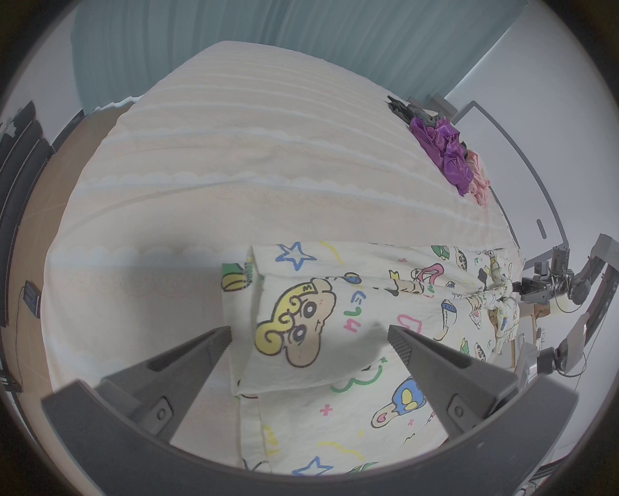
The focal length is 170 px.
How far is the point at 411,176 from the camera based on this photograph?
0.858ft

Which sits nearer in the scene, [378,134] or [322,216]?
[322,216]

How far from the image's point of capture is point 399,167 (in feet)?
0.84

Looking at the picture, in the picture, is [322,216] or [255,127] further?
[255,127]

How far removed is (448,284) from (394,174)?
179 mm

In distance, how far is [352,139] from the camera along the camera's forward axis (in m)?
0.24

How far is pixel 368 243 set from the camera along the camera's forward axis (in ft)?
0.45

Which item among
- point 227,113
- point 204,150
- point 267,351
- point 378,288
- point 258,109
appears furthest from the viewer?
point 258,109

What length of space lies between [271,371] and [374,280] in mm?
86

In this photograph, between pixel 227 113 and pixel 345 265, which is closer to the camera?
pixel 345 265

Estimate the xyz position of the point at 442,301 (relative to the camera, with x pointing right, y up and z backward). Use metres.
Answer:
(0.126, -0.050, -0.128)

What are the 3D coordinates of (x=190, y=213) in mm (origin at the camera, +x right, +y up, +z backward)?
(-91, 27, -112)

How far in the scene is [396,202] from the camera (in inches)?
8.00

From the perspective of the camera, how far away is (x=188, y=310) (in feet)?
0.29

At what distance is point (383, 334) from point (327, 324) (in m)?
0.04

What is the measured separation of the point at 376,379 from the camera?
0.09 metres

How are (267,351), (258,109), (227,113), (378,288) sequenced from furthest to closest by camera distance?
(258,109) → (227,113) → (378,288) → (267,351)

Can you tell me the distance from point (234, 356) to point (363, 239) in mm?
140

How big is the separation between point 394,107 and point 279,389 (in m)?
0.82

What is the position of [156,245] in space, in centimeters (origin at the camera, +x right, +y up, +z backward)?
(-10.8, 0.2, -9.5)

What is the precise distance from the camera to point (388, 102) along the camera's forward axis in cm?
54.5

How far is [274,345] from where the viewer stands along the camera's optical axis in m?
0.07

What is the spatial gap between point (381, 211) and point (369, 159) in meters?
0.10
